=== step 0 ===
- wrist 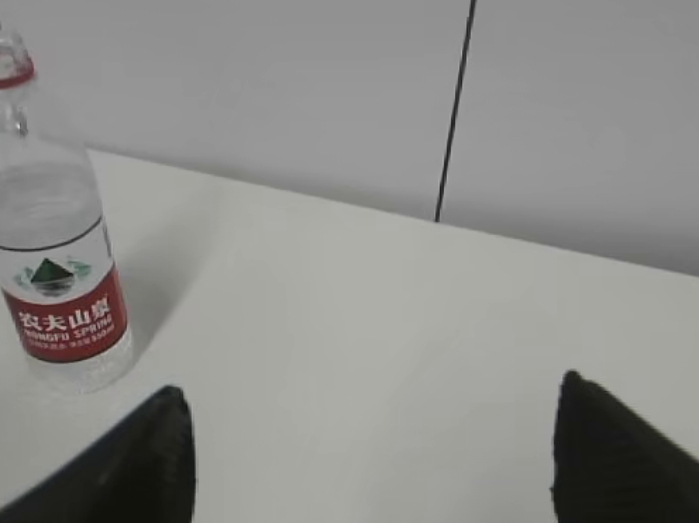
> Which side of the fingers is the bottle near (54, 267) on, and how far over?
Left by 16.7 cm.
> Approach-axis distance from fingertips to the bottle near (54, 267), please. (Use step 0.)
About 24.7 cm.
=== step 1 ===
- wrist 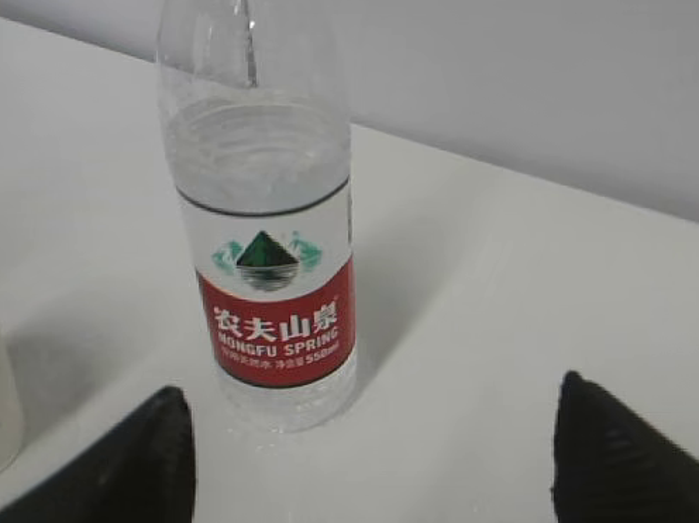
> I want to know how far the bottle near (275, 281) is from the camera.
About 24.8 cm.
